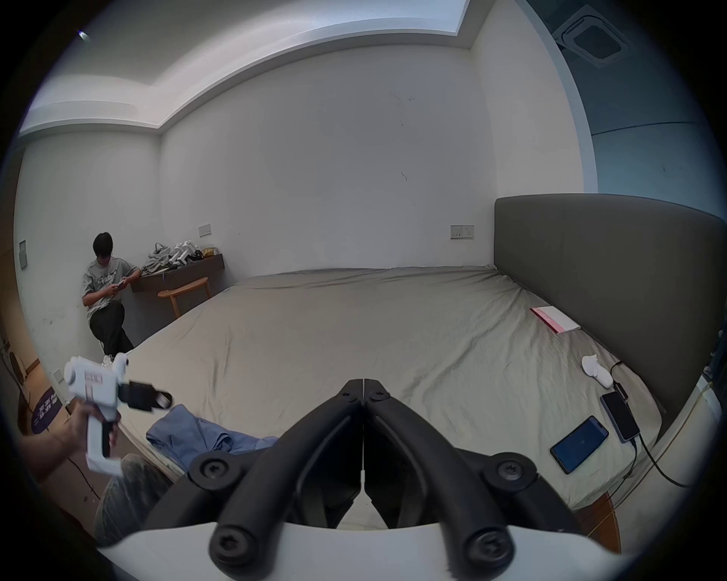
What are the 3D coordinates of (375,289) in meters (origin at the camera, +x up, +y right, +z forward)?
(0.006, 0.061, 1.128)

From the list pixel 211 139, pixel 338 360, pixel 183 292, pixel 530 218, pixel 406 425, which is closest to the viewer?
pixel 406 425

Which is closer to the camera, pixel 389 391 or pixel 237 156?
pixel 389 391

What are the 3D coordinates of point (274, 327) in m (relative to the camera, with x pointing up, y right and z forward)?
(-0.149, -0.360, 0.815)

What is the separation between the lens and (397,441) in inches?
2.45

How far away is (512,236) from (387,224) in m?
0.814

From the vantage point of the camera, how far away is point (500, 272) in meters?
1.242

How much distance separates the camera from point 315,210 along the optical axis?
143.6 centimetres

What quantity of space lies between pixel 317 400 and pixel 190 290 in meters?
1.333

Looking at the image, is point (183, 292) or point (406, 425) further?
point (183, 292)

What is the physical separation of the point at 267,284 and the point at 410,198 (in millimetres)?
1138

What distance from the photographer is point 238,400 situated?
1.459 feet

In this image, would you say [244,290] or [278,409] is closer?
[278,409]

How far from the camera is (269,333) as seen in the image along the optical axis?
77.4 cm

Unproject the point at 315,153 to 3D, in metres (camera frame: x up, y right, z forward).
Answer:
(0.968, -0.335, 1.289)

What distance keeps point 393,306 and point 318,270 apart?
0.827 m

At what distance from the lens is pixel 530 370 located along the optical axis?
1.442 ft

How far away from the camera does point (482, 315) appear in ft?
2.457

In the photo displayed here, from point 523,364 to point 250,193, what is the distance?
191.2 centimetres

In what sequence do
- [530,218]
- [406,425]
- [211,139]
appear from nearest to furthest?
[406,425] → [530,218] → [211,139]

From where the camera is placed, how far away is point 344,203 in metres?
1.397

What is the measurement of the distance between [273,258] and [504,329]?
1.595m

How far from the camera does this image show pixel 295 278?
1.459 meters
